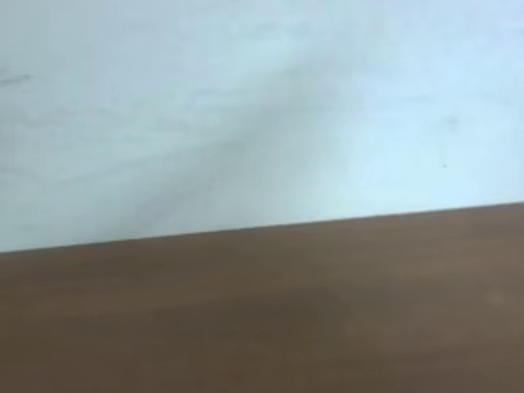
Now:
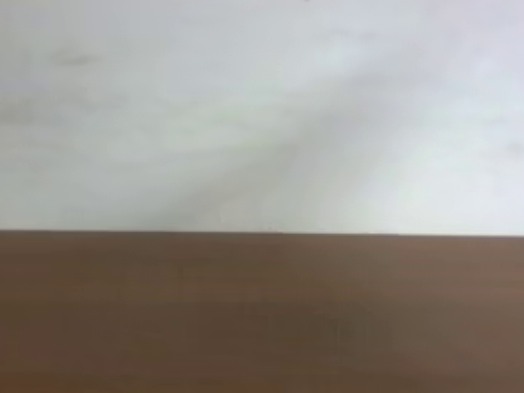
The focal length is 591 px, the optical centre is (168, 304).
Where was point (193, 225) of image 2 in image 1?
[149, 231]
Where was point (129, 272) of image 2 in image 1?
[89, 285]
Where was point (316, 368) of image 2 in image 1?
[279, 359]
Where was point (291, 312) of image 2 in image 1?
[251, 307]
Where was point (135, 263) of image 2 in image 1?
[94, 276]
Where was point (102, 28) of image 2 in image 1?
[34, 46]
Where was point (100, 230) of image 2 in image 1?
[57, 247]
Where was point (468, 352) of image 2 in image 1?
[427, 326]
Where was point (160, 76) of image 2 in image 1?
[98, 88]
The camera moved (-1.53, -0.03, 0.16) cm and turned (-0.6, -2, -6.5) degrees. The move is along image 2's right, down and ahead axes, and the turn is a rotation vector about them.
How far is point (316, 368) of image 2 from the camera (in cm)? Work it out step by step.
In image 1: (279, 359)
Lens distortion: small
Corrected for the turn = (279, 359) rotated by (0.6, 2, 6.5) degrees = (294, 367)
Parallax in x = 294 - 316 = -22 px
Pixels from centre = 294 - 168 = 126 px
Depth = (focal length * move right - pixels from centre * move ahead) / parallax = (591 * (-1.53) - 126 * 0.16) / (-22) = (-904.23 - 20.16) / (-22) = -924.39 / (-22) = 42.0 cm
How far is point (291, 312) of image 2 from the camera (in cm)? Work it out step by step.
In image 1: (251, 307)
Lens distortion: small
Corrected for the turn = (251, 307) rotated by (0.6, 2, 6.5) degrees = (272, 311)
Parallax in x = 272 - 291 = -19 px
Pixels from centre = 272 - 168 = 104 px
Depth = (focal length * move right - pixels from centre * move ahead) / parallax = (591 * (-1.53) - 104 * 0.16) / (-19) = (-904.23 - 16.64) / (-19) = -920.87 / (-19) = 48.5 cm
